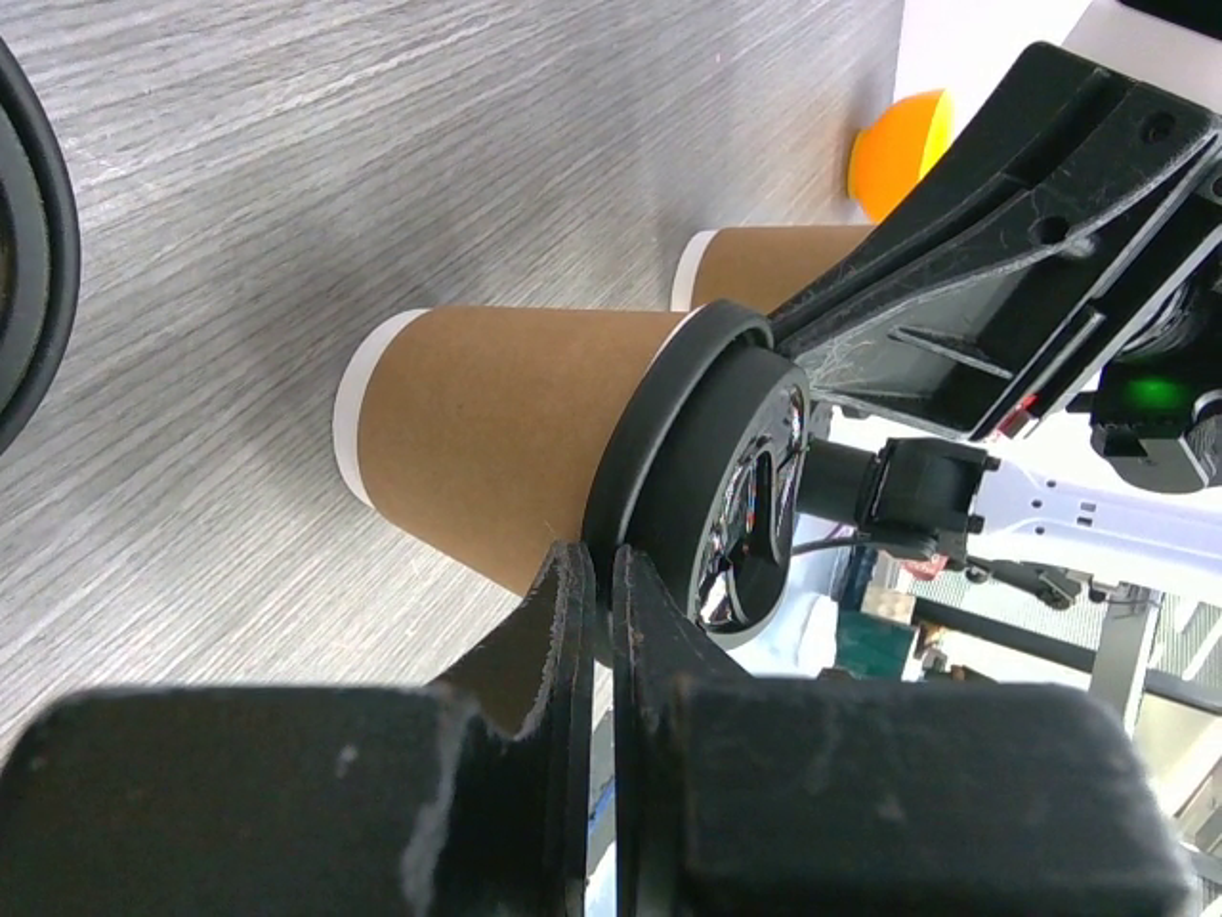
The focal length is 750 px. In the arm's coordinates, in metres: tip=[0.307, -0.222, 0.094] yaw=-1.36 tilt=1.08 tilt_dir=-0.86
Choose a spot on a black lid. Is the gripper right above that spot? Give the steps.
Black lid: at (41, 239)
Where the gripper would land: (506, 524)
Error right in the image: about -0.062 m
Error up in the image: about 0.065 m
Image right, in the arm's axes = (cos(yaw), sin(yaw)) = (cos(-1.36), sin(-1.36)) = (0.209, -0.978)
Image up, in the arm's axes = (-sin(yaw), cos(yaw)) = (0.978, 0.209)
Move = error right * image right + error up * image up = -0.062 * (0.209, -0.978) + 0.065 * (0.978, 0.209) = (0.051, 0.074) m
Target = tip + move = (0.307, -0.222) + (0.051, 0.074) = (0.358, -0.148) m
Length of the move = sqrt(0.051^2 + 0.074^2) = 0.090 m
Lined up (within 0.02 m)? 0.090 >= 0.02, so no
